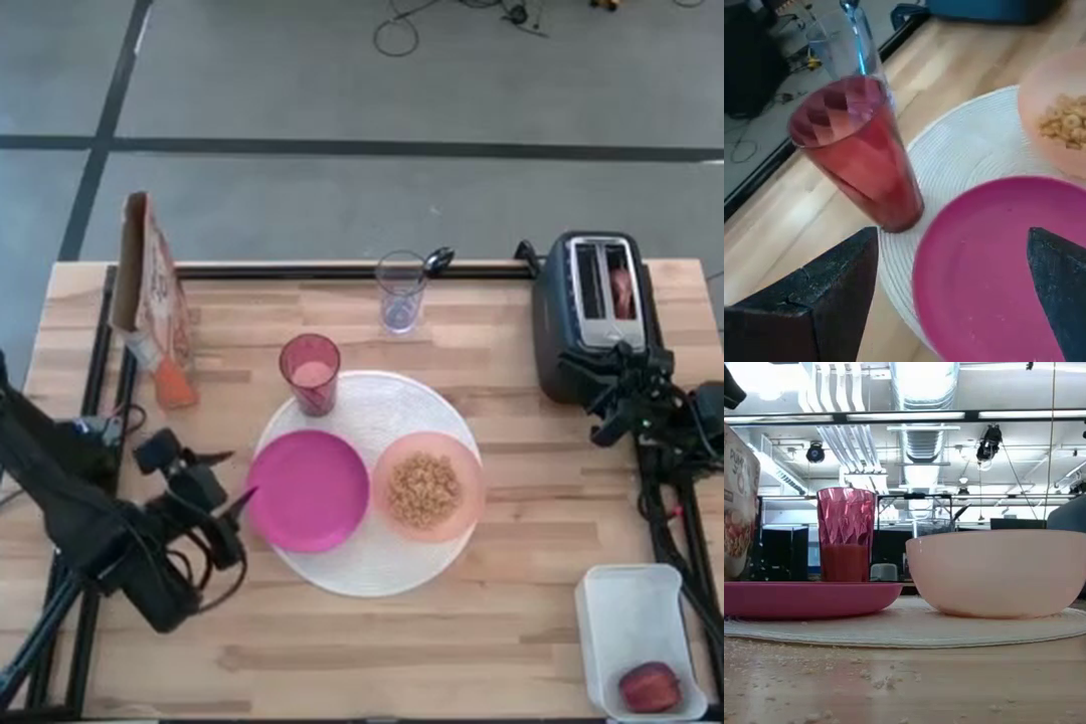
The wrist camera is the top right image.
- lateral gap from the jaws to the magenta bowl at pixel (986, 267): right by 0.049 metres
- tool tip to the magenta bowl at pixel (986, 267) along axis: 0.166 metres
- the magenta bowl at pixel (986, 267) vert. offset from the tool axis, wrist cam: down by 0.123 metres
